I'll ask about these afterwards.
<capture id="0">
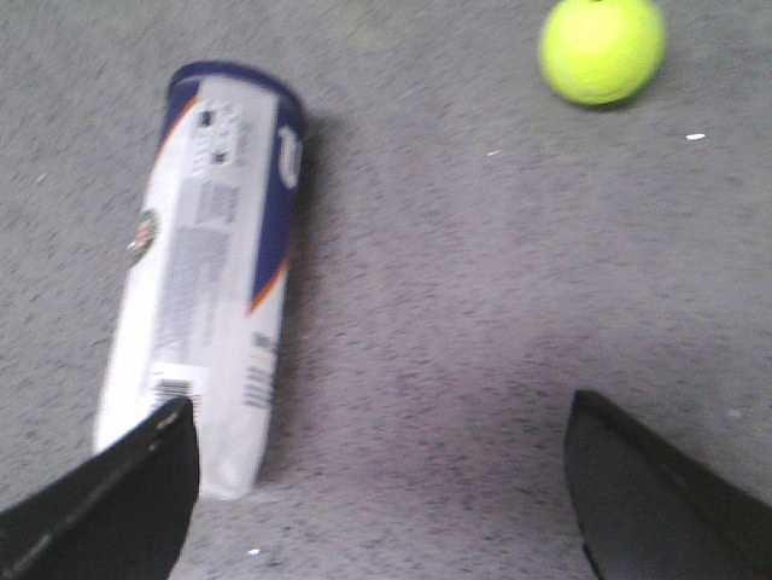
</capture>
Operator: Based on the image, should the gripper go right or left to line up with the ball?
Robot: Right.
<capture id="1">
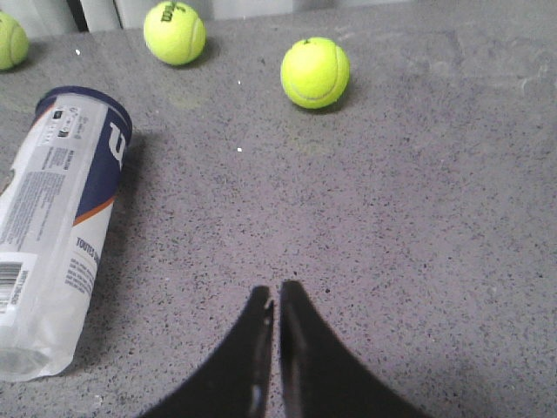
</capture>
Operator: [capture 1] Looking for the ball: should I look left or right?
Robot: Left.
